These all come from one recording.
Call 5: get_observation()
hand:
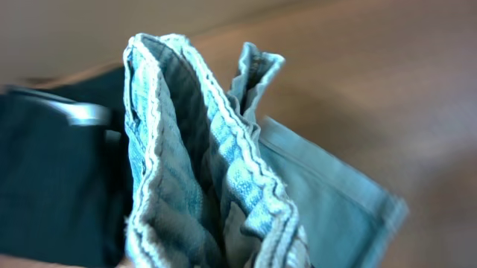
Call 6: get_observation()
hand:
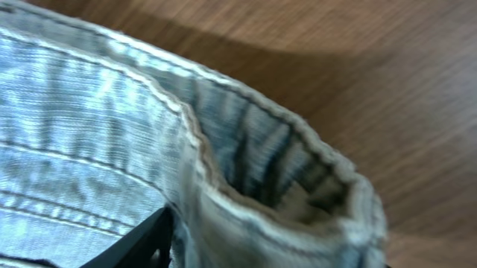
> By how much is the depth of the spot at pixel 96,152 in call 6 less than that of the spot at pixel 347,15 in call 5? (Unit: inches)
9.7 in
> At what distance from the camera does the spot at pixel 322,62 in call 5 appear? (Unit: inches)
13.7 in
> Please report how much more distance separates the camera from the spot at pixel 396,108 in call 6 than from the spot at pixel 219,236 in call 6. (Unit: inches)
1.1 in
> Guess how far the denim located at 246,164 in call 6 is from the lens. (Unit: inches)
3.9 in
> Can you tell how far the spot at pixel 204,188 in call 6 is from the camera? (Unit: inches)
3.1 in
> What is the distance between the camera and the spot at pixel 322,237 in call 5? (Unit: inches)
11.6 in
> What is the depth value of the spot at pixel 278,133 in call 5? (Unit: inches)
13.1 in
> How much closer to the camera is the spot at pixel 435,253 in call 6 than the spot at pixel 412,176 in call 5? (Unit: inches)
6.9 in
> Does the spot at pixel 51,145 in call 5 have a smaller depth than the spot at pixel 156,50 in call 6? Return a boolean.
False
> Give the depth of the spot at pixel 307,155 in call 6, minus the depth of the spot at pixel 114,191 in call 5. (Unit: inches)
-8.9 in
